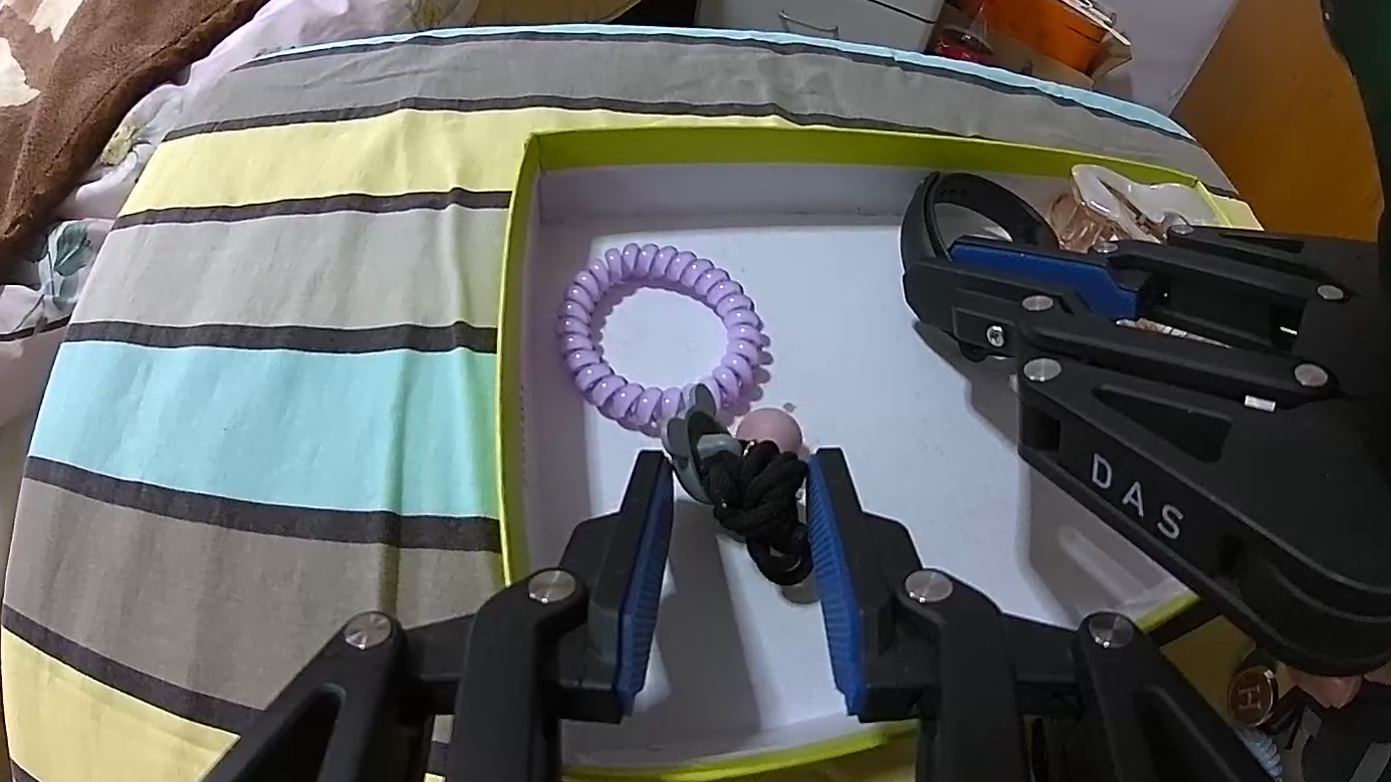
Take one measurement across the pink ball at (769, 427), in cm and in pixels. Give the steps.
True span ≈ 1.4 cm
Endpoints: (741, 420), (801, 435)
Apparent span = sqrt((801 - 741)^2 + (435 - 420)^2) = 62 px
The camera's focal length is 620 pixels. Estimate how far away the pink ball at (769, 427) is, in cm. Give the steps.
Depth = focal length * true span / apparent span = 620 * 1.4 / 62 = 14.0 cm
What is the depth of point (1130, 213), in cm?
18.8
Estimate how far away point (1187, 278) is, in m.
0.118
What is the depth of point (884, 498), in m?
0.143
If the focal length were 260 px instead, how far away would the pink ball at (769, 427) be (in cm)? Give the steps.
Depth = focal length * true span / apparent span = 260 * 1.4 / 62 = 5.9 cm
